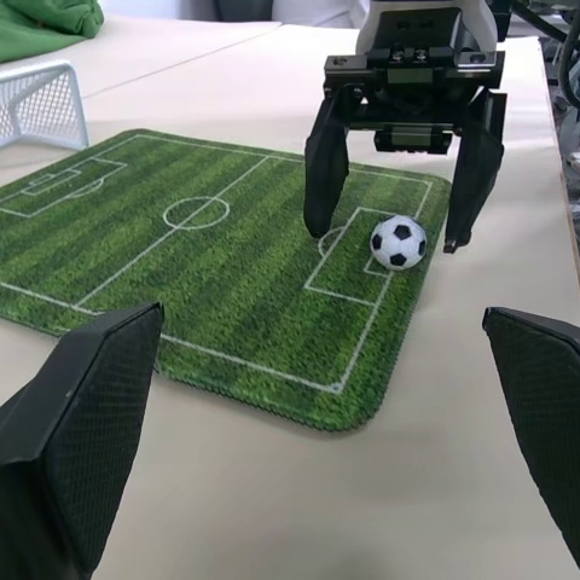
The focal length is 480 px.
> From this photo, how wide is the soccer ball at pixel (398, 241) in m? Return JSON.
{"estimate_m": 0.023}
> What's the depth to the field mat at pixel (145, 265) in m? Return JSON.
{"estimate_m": 0.204}
